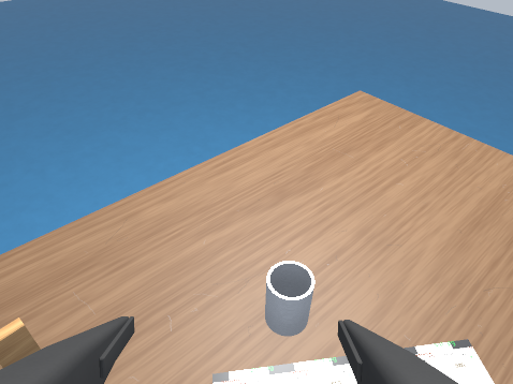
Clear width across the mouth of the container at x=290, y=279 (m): 0.03
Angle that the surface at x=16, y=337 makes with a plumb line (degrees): 1
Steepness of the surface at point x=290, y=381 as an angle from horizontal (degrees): 0
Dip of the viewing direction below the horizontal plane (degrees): 40
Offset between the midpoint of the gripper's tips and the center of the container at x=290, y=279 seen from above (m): 0.11
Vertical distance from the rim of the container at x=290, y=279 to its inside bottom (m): 0.05
